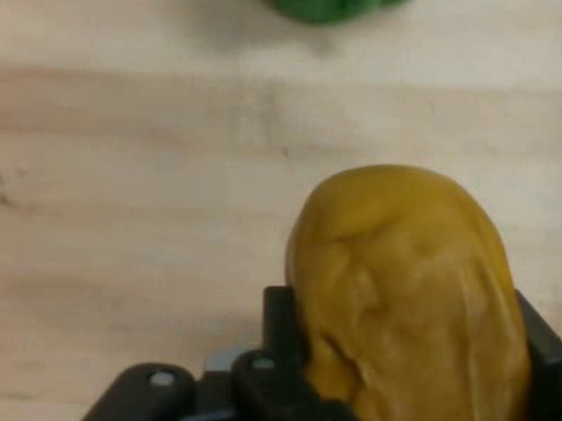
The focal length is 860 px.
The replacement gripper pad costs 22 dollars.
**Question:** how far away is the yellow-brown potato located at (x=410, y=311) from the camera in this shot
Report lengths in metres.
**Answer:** Around 0.151 meters.

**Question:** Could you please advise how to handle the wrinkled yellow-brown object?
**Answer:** Grip it gently but securely

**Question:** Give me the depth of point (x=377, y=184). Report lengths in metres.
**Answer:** Around 0.168 meters.

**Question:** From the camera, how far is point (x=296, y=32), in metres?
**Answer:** Around 0.294 meters.

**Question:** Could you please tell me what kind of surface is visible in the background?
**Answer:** A light wooden surface

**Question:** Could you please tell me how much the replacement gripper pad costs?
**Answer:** The replacement gripper pad costs 22 dollars.

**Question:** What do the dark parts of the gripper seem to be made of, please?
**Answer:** They seem to be made of hard plastic.

